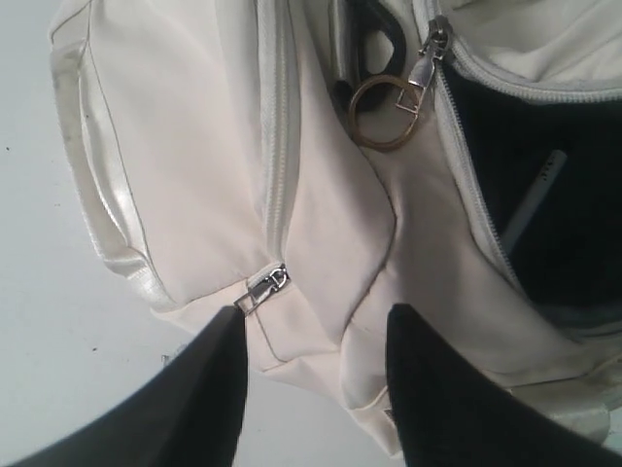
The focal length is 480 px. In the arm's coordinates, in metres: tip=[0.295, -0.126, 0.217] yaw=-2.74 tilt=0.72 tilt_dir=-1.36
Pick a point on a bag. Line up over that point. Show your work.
Bag: pixel (229, 190)
Spot straight below the gripper: (266, 363)
Offset right in the image ≈ -0.025 m
Offset up in the image ≈ 0.090 m
Image right, in the arm's axes = (cos(yaw), sin(yaw)) = (cos(-2.74), sin(-2.74)) = (-0.920, -0.391)
Image up, in the arm's axes = (-sin(yaw), cos(yaw)) = (0.391, -0.920)
Move = offset right × image right + offset up × image up = -0.025 × (-0.920, -0.391) + 0.090 × (0.391, -0.920) = (0.058, -0.073) m
New position = tip + move = (0.295, -0.126) + (0.058, -0.073) = (0.353, -0.199) m
Distance to move = √(0.058² + (-0.073)²) = 0.093 m
Already lined up (within 0.02 m)? 0.093 ≥ 0.02, so no
